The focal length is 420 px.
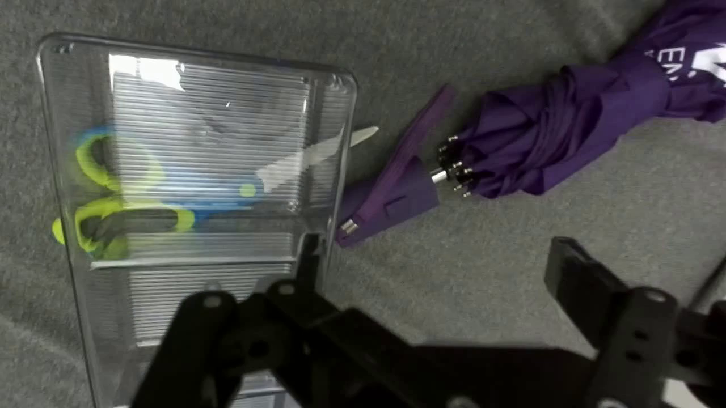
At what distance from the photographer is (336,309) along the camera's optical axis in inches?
3.93

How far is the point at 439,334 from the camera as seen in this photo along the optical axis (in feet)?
1.249

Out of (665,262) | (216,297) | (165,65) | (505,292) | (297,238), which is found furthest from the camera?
(665,262)

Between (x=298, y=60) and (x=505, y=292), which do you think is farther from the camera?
(x=505, y=292)

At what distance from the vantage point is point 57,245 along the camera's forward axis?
26.3 cm

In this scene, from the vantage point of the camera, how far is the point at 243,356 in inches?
4.38

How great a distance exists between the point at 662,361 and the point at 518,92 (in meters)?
0.219

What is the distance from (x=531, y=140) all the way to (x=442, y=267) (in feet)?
0.442

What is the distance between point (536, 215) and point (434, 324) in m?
0.131

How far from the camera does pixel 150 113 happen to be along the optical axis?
0.793 ft

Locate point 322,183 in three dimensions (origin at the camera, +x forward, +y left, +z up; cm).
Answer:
(28.8, 2.8, 1.6)

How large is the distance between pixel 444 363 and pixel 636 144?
0.346 meters

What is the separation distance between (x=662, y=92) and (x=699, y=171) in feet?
0.521

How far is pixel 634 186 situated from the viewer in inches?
14.25

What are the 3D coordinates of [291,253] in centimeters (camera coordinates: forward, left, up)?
(30.5, 5.3, -3.4)

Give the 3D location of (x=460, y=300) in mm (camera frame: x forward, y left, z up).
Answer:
(369, -87, -83)

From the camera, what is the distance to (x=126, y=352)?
305 mm

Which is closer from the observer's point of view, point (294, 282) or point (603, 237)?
point (294, 282)

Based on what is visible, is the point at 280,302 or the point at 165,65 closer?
the point at 280,302

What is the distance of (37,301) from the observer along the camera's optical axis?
0.900 ft

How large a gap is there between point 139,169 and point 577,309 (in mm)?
242

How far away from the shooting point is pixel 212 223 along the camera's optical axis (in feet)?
0.915

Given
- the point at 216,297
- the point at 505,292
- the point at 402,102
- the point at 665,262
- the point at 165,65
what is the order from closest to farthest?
the point at 216,297 < the point at 165,65 < the point at 402,102 < the point at 505,292 < the point at 665,262
